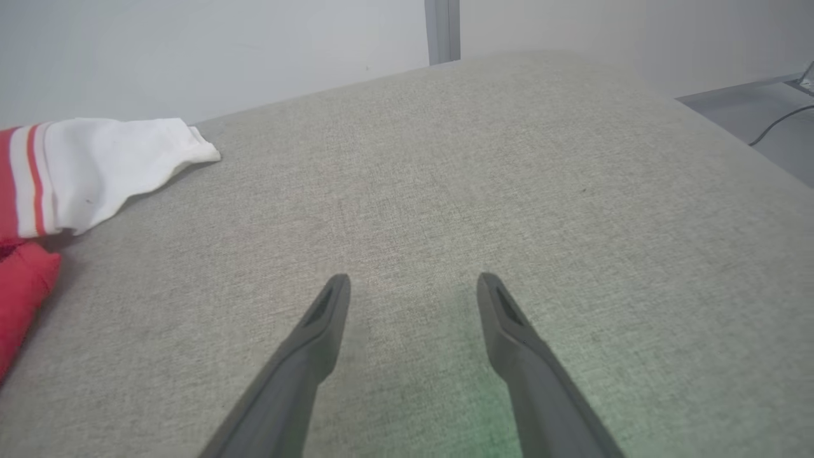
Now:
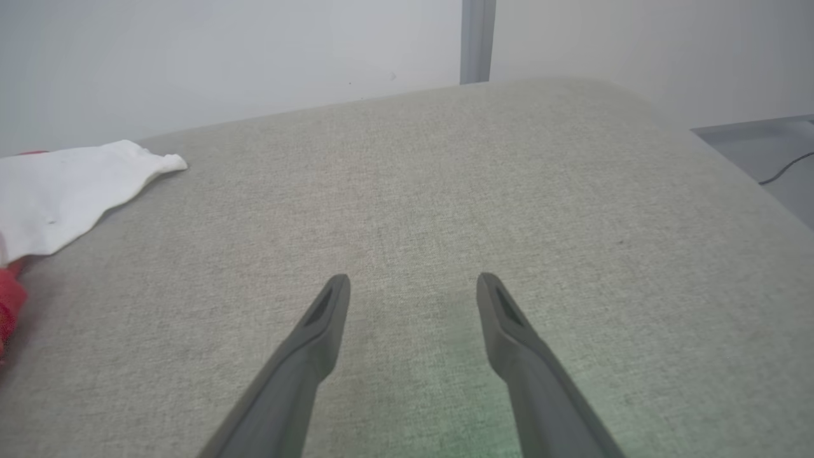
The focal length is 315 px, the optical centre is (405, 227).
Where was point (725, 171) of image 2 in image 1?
[691, 118]
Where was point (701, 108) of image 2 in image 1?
[678, 76]
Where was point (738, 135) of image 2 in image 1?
[720, 101]
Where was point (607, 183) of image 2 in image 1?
[568, 139]
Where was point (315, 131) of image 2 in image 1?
[279, 119]
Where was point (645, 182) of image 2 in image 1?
[607, 135]
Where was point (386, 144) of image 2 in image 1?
[348, 124]
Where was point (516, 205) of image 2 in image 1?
[476, 167]
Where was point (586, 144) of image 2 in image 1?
[548, 105]
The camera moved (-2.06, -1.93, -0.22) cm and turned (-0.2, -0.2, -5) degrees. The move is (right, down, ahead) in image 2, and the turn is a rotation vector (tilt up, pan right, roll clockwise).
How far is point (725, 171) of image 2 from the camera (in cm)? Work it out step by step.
Match in image 1: (691, 118)
Lens distortion: too large to triangulate
Estimated depth ≈ 21.1 cm
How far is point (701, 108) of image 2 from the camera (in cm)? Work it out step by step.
Match in image 1: (678, 76)
Lens distortion: too large to triangulate
Estimated depth ≈ 66.5 cm
